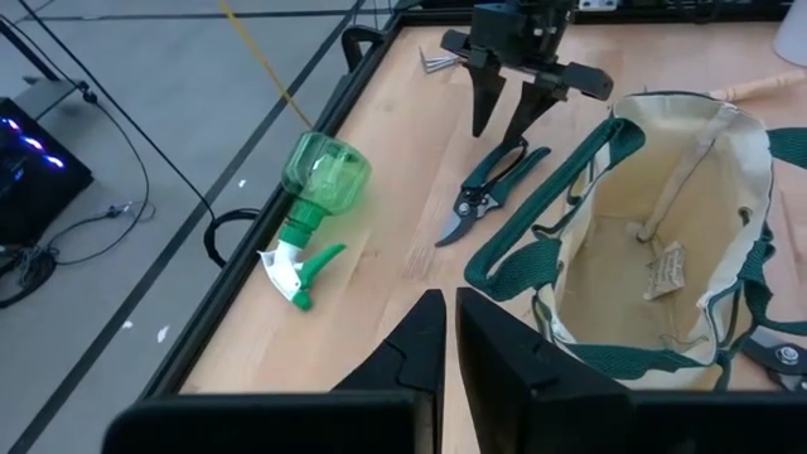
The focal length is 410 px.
How far laterally do the gripper fingers have to travel to be aligned with the green spray bottle at (325, 170)?

Something like 94 mm left.

What lateral offset separates the bag at (639, 270) from the gripper's fingertips?

Roughly 193 mm right for the bag at (639, 270).

Estimate how much forward motion is left before the fingertips draw even with the green spray bottle at (325, 170).

Estimated 316 mm.

How far ahead of the fingertips, along the gripper's axis, is the bag at (639, 270)?

Roughly 226 mm.

